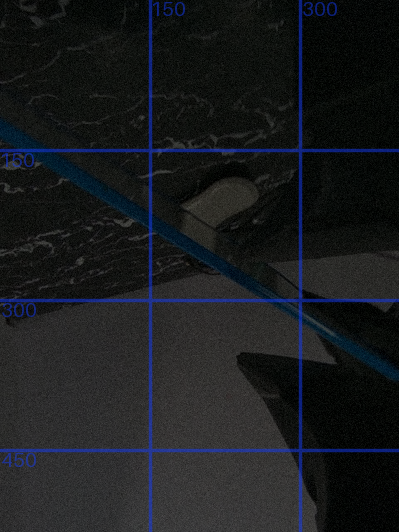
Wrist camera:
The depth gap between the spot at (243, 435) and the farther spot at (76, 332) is five inches.
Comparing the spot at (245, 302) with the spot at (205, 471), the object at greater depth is the spot at (245, 302).
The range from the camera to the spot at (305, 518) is twenty-five inches.
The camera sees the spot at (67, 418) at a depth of thirty inches.
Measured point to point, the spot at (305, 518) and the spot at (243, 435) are seven inches apart.
